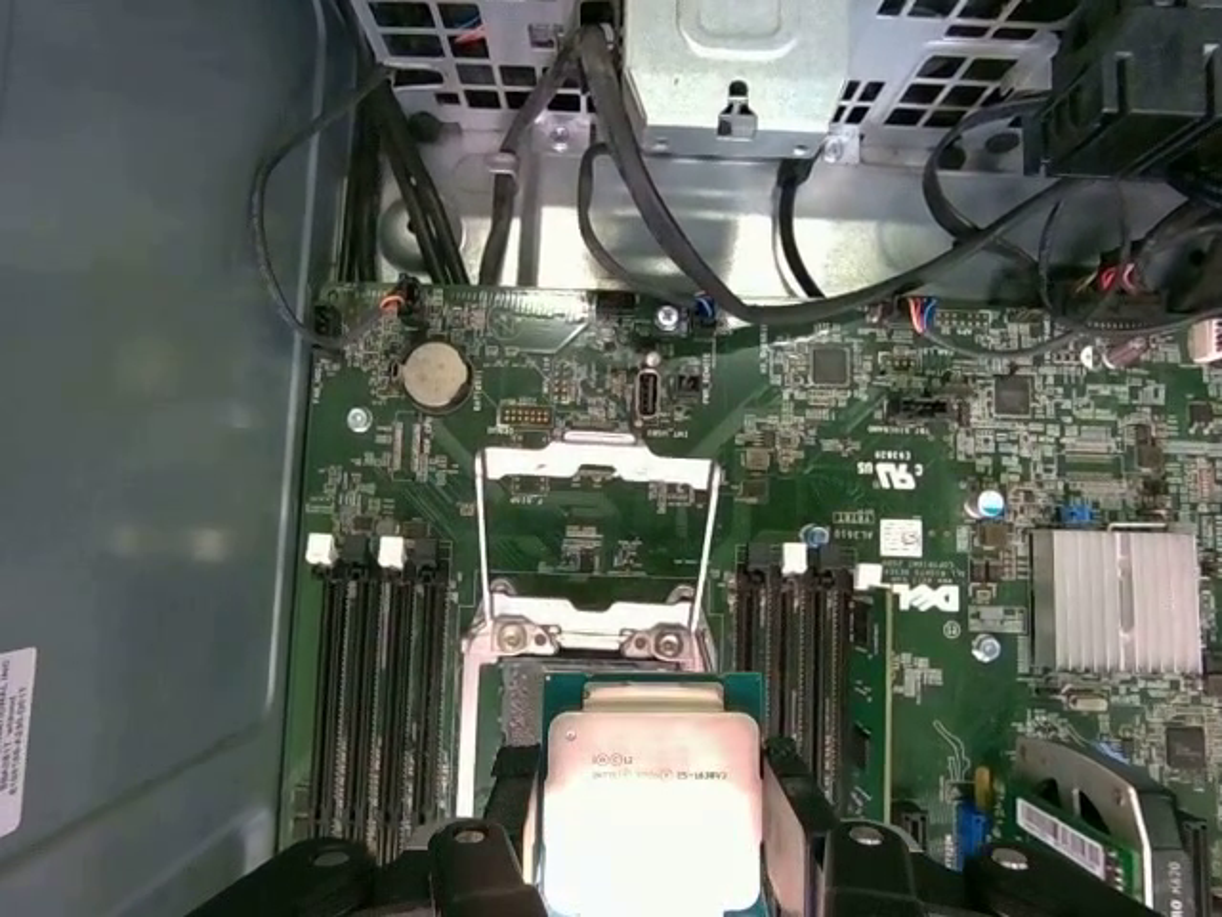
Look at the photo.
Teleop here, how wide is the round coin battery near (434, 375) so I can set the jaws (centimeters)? about 2.2 centimeters
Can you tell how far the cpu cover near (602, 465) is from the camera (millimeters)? about 234 millimeters
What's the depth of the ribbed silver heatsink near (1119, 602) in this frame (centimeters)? about 22.1 centimeters
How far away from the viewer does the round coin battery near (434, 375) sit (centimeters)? about 23.1 centimeters
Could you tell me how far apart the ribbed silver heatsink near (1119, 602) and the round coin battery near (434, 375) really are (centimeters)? about 21.5 centimeters
